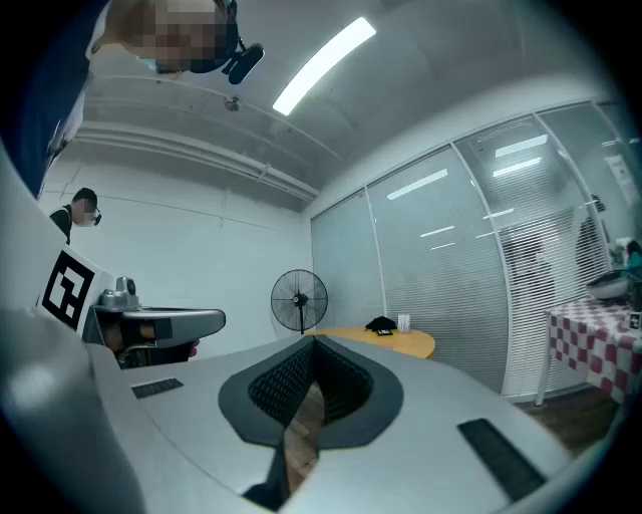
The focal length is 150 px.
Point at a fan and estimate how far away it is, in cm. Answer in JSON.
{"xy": [299, 295], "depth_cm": 178.8}
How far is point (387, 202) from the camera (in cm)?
147.0
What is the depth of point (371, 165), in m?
1.626
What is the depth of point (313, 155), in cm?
235.7
